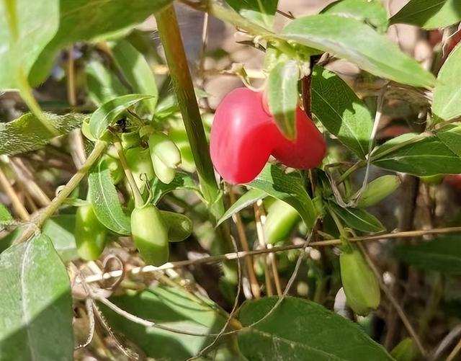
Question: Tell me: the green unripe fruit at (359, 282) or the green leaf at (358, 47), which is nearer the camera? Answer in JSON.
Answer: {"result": "green leaf"}

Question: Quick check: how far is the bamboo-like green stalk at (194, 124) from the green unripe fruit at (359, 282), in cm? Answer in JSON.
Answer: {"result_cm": 3.3}

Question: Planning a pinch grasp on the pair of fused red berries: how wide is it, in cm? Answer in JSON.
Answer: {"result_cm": 1.4}

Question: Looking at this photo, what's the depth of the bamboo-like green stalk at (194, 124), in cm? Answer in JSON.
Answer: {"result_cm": 14.2}

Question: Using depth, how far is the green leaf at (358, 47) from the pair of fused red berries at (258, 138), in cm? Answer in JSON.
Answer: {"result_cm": 1.9}

